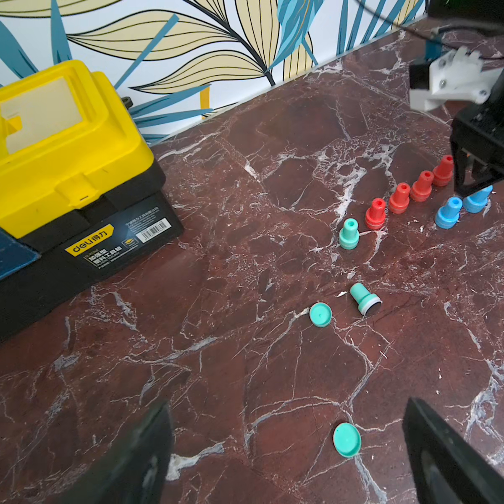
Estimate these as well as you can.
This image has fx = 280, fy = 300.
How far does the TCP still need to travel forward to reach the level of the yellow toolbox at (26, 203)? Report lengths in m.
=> Approximately 0.185 m.
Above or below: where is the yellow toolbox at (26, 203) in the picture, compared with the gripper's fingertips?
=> The yellow toolbox at (26, 203) appears above the gripper's fingertips in the picture.
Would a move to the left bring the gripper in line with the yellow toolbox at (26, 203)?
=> Yes.
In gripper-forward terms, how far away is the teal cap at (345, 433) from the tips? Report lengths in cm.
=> Approx. 11.2 cm.
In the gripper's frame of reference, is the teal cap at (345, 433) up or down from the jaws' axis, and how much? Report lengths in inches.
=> You'd move 7.5 in down.
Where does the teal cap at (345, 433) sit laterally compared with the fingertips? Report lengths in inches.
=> Looks like 2.3 in right.
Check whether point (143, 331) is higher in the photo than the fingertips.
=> Yes.
